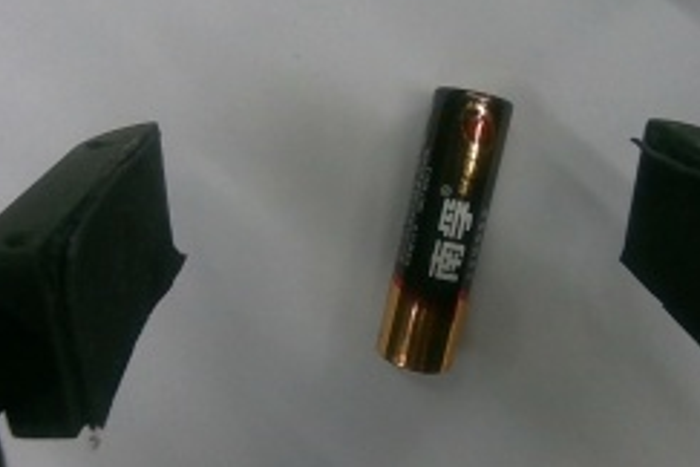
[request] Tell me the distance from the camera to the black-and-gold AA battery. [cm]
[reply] 10.3
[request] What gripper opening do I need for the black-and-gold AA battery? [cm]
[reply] 1.3
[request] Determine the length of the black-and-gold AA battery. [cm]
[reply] 4.9
